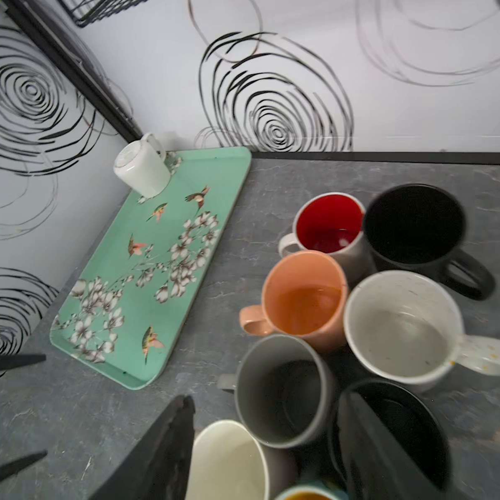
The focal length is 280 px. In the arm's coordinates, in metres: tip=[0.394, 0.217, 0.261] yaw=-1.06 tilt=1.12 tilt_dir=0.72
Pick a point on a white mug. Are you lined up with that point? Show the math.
White mug: pixel (409, 341)
Where the gripper would land if it went straight down: (360, 439)
Gap right in the picture ~ 0.068 m
Gap up in the picture ~ 0.081 m
Picture right, in the arm's axes = (cos(yaw), sin(yaw)) = (cos(-1.06), sin(-1.06)) = (0.489, -0.872)
Picture up, in the arm's axes = (-sin(yaw), cos(yaw)) = (0.872, 0.489)
Move = gap right * picture right + gap up * picture up = 0.068 * (0.489, -0.872) + 0.081 * (0.872, 0.489) = (0.104, -0.020) m
New position = tip + move = (0.394, 0.217) + (0.104, -0.020) = (0.498, 0.197) m
Distance to move = sqrt(0.104**2 + (-0.020)**2) = 0.106 m
Lined up (within 0.02 m)? 0.106 >= 0.02, so no
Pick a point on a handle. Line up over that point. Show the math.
Handle: pixel (487, 355)
Where the gripper would land if it went straight down: (360, 439)
Gap right in the picture ~ 0.111 m
Gap up in the picture ~ 0.043 m
Picture right, in the arm's axes = (cos(yaw), sin(yaw)) = (cos(-1.06), sin(-1.06)) = (0.489, -0.872)
Picture up, in the arm's axes = (-sin(yaw), cos(yaw)) = (0.872, 0.489)
Move = gap right * picture right + gap up * picture up = 0.111 * (0.489, -0.872) + 0.043 * (0.872, 0.489) = (0.092, -0.076) m
New position = tip + move = (0.394, 0.217) + (0.092, -0.076) = (0.486, 0.141) m
Distance to move = sqrt(0.092**2 + (-0.076)**2) = 0.119 m
Lined up before the move (within 0.02 m)? 0.119 >= 0.02, so no
